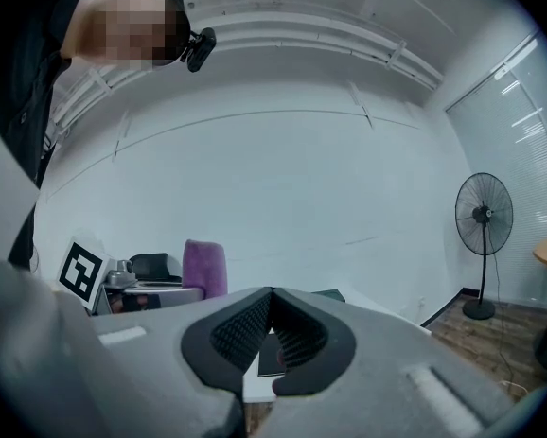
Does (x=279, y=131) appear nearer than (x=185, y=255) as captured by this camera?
No

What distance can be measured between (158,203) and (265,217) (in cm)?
78.5

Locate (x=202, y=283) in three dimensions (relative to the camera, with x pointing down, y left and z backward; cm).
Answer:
(8.7, 9.5, -17.3)

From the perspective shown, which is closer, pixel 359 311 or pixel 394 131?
pixel 359 311

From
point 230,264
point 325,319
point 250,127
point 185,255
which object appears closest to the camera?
point 325,319

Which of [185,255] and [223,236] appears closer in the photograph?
[185,255]

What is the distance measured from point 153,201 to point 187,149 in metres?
0.46

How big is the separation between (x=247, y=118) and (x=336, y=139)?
707 millimetres

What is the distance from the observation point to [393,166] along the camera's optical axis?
0.98m

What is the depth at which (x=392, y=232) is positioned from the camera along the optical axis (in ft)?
2.99

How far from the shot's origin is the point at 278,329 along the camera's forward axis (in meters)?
0.09

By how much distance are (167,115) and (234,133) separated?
0.73 metres

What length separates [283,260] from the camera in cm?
86.5

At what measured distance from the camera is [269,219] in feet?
2.92

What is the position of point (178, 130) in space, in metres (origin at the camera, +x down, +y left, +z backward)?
(-0.727, 0.779, -0.934)

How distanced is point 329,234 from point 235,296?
0.90 metres

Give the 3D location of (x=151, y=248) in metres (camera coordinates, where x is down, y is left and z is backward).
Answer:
(0.211, 0.867, -0.834)

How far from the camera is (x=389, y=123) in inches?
40.89

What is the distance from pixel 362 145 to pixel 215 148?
1155 millimetres

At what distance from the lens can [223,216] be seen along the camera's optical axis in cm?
88.1

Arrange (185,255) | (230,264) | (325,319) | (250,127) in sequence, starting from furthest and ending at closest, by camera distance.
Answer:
(250,127) → (230,264) → (185,255) → (325,319)

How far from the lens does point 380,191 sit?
943 mm

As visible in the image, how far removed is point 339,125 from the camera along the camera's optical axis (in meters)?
0.99
